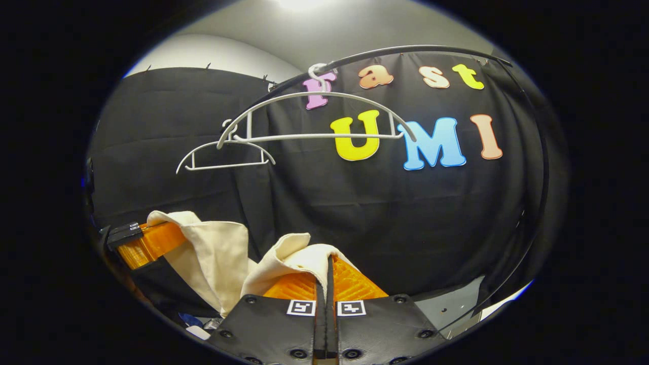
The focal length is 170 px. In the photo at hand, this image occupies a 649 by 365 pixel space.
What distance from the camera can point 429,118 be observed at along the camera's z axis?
2.222ft

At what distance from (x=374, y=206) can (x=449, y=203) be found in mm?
411

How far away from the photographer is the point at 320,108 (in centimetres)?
97.0

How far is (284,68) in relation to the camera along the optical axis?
73.81 inches

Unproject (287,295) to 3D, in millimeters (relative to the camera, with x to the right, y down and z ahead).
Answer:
(-24, 76, 76)

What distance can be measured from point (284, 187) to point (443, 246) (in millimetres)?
1045

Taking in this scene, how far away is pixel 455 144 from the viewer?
620 mm

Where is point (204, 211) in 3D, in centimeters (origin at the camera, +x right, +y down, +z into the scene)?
(-60.1, 13.9, 62.9)

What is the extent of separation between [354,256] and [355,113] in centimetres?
95.7

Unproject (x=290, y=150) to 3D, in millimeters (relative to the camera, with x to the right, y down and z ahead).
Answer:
(-228, -259, 998)

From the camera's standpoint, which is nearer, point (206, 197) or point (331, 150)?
point (206, 197)

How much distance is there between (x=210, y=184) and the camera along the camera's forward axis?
2.228 feet

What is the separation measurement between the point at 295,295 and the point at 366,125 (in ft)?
3.08

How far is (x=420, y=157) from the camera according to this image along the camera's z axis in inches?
28.14

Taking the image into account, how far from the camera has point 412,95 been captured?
2.302 ft

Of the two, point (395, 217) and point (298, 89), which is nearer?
point (395, 217)

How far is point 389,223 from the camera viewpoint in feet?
2.53

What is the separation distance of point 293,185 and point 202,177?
1.799 feet

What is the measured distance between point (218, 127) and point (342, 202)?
91.3 centimetres

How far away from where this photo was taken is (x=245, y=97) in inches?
37.36
